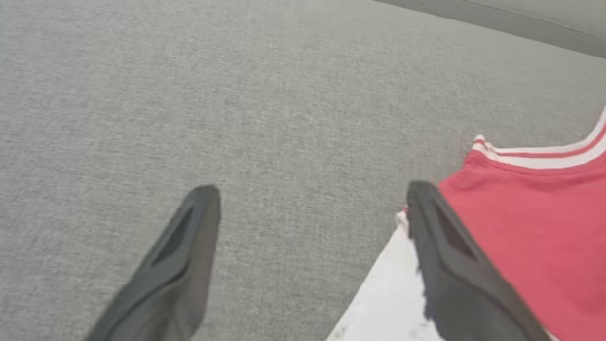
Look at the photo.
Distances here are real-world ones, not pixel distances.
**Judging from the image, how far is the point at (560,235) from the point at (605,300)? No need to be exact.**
The distance is about 4 cm.

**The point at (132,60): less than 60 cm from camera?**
yes

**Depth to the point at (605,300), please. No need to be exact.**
Its depth is about 21 cm.

